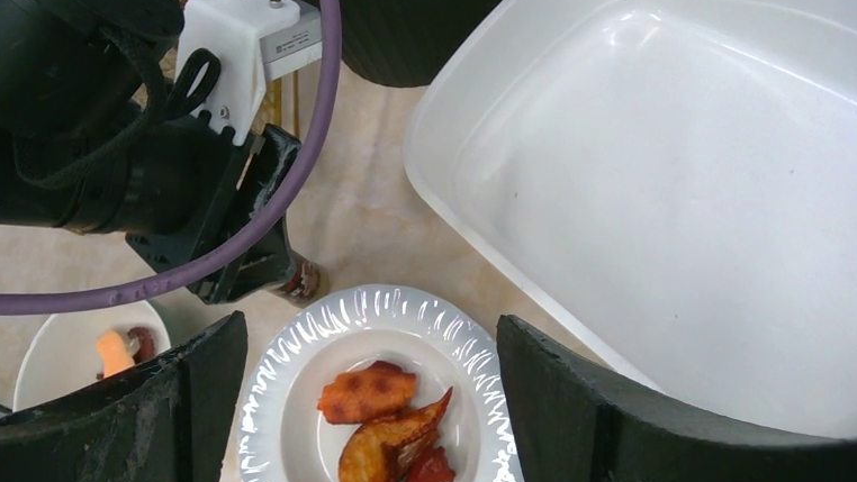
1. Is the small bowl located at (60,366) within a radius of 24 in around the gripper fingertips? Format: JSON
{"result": true}
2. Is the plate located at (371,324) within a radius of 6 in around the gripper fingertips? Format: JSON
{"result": false}
